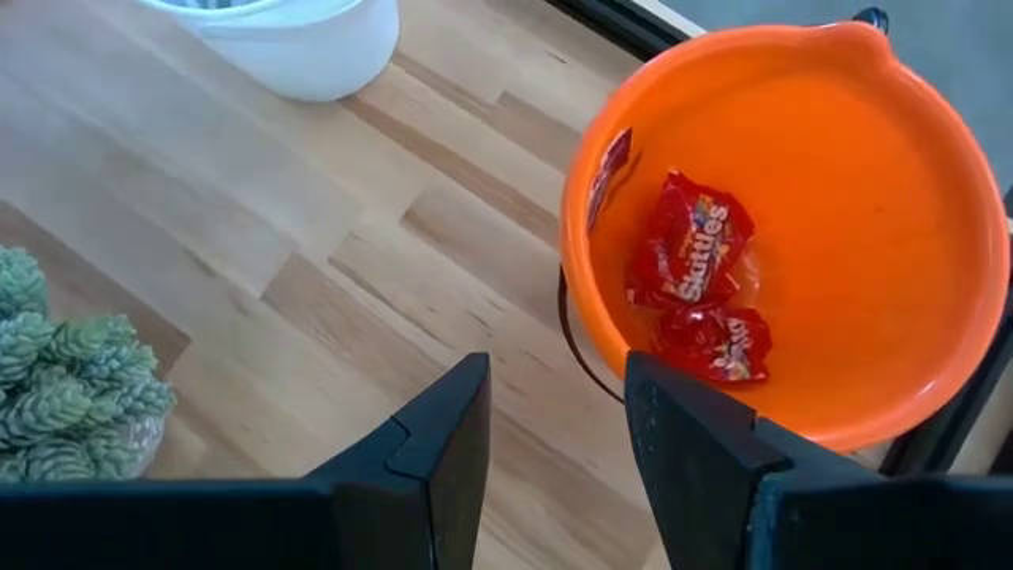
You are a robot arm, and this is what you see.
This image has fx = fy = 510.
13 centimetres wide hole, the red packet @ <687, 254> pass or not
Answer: Yes
